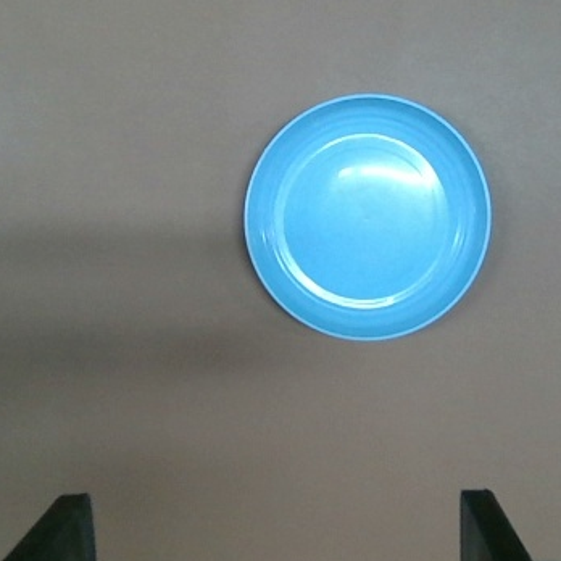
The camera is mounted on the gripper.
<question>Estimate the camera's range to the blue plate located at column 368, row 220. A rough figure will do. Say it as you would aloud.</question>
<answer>fifty-two centimetres</answer>
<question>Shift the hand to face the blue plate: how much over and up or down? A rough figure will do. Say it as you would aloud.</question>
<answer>right by five centimetres, up by six centimetres</answer>
